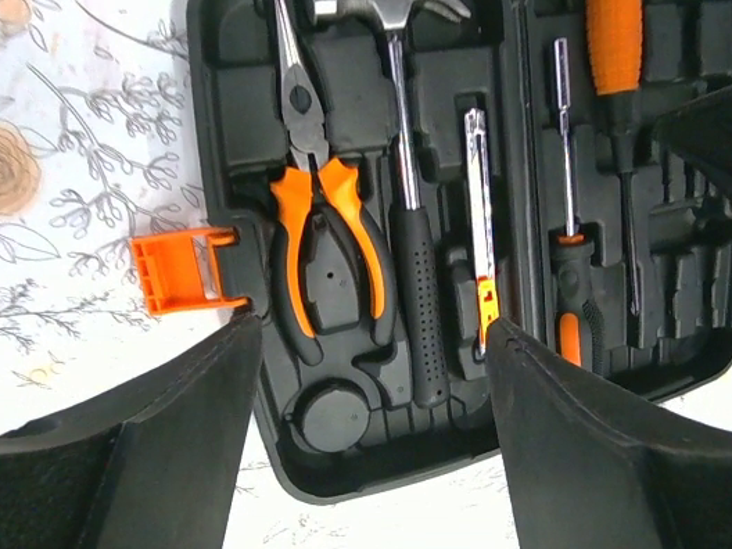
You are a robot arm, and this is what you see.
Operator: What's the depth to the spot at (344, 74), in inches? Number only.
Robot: 9.0
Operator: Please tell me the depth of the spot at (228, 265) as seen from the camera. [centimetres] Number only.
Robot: 22.8
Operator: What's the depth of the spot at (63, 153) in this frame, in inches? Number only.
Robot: 9.1
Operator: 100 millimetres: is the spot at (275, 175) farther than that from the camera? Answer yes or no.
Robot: yes
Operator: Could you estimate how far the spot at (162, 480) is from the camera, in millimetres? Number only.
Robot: 84
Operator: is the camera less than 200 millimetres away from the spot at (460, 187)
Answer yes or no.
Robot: no
